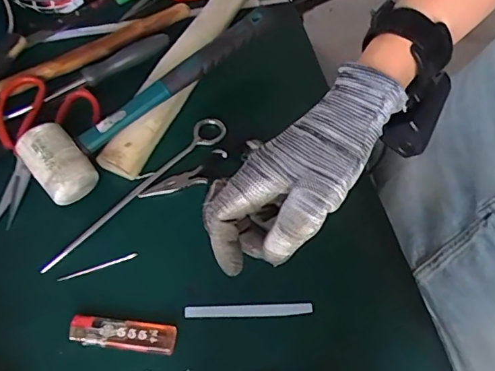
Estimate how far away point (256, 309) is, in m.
0.414
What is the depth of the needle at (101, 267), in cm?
43.3
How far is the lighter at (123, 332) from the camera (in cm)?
39.9
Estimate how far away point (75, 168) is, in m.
0.460
